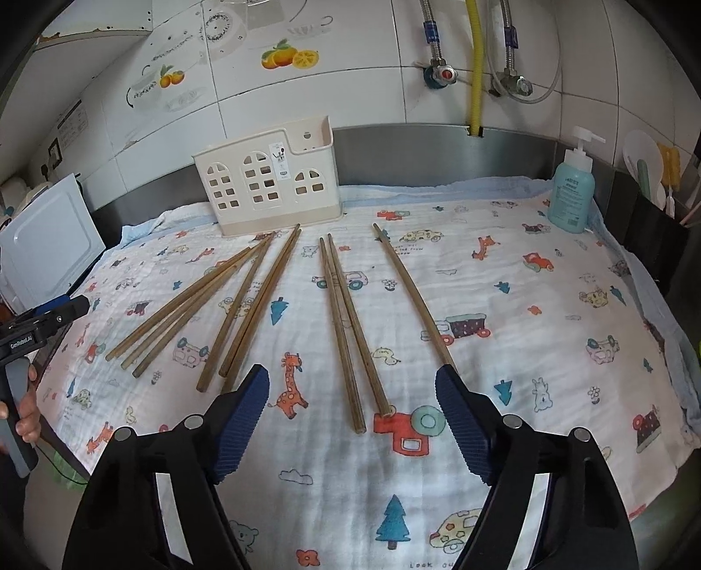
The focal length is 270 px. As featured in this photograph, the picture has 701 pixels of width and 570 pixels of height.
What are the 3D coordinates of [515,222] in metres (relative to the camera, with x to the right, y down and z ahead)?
(0.228, -0.104, 0.311)

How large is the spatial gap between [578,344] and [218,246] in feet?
1.471

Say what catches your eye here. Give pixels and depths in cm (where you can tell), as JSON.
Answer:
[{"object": "blue soap bottle", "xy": [572, 193]}, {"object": "single chopstick", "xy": [415, 297], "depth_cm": 23.0}, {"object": "black utensil tub", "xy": [653, 237]}, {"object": "holder", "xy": [267, 184], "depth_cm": 32.1}]

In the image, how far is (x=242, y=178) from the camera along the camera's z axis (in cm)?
31.3

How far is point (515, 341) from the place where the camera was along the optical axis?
179mm

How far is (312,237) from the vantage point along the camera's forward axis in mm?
335

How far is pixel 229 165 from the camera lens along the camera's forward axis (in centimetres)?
29.7

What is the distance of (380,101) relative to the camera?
0.363 meters

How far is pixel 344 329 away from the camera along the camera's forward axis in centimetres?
21.7

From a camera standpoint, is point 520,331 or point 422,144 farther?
point 422,144

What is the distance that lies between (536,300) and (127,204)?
798mm

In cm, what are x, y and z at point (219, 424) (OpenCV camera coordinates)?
(-4.0, 3.8, 6.9)

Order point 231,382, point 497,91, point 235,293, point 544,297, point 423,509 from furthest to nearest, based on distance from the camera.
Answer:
point 497,91 > point 235,293 > point 544,297 > point 231,382 > point 423,509

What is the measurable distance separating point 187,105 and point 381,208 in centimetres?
43.4

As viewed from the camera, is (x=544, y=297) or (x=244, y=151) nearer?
(x=544, y=297)

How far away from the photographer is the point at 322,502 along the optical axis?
0.119 metres

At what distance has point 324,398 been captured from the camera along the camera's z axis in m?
0.173

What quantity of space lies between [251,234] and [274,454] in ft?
1.019
